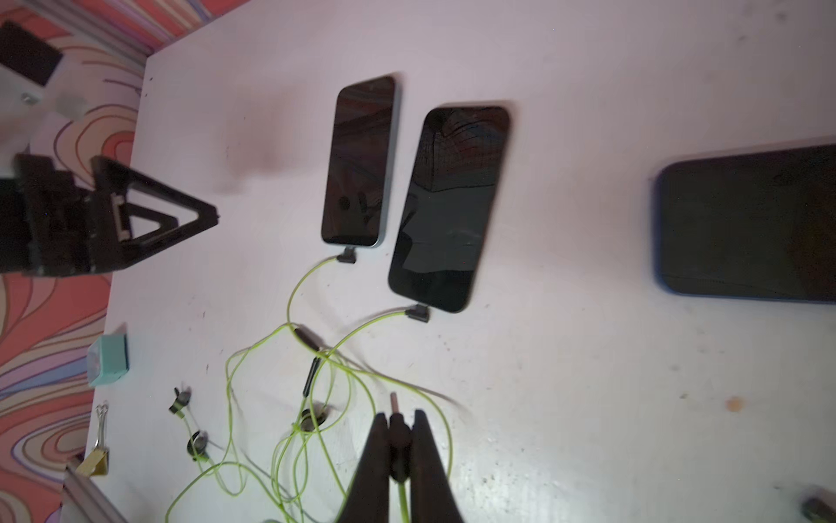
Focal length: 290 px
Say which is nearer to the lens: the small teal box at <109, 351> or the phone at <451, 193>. The phone.
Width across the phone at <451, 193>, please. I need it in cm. Around 7.1 cm.
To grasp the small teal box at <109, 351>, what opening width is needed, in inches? Around 2.5 in.
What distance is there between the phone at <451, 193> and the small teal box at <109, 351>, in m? Around 0.577 m.
